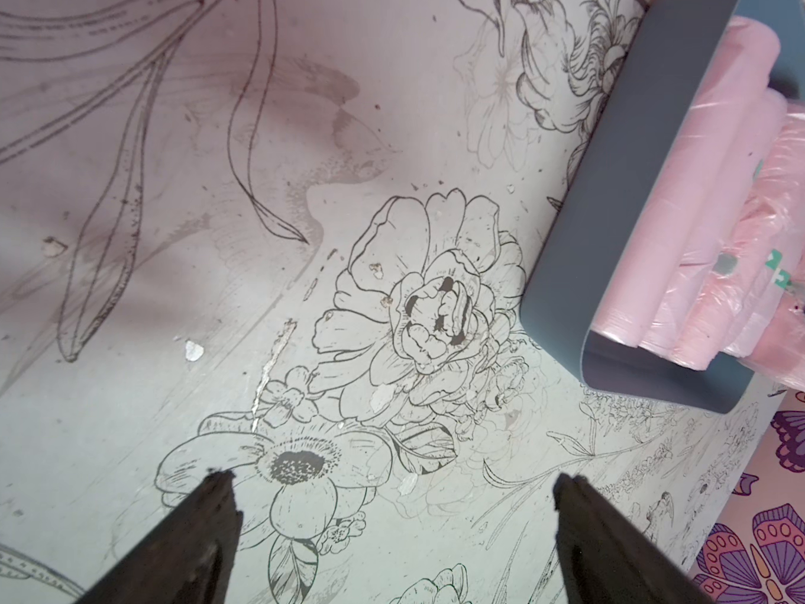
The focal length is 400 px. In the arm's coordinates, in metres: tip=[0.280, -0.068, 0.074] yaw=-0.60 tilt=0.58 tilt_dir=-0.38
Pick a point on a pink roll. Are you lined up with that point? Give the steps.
Pink roll: pixel (735, 80)
Spot straight below the gripper: (306, 364)
Offset right in the picture ≈ 0.166 m
Offset up in the picture ≈ 0.093 m
Picture right, in the arm's axes = (cos(yaw), sin(yaw)) = (cos(-0.60), sin(-0.60)) = (0.825, -0.565)
Picture up, in the arm's axes = (-sin(yaw), cos(yaw)) = (0.565, 0.825)
Move = offset right * picture right + offset up * picture up = 0.166 * (0.825, -0.565) + 0.093 * (0.565, 0.825) = (0.189, -0.017) m
Goal = tip + move = (0.280, -0.068) + (0.189, -0.017) = (0.469, -0.085) m
Distance to move = sqrt(0.189^2 + (-0.017)^2) = 0.190 m
Lined up (within 0.02 m)? 0.190 >= 0.02, so no
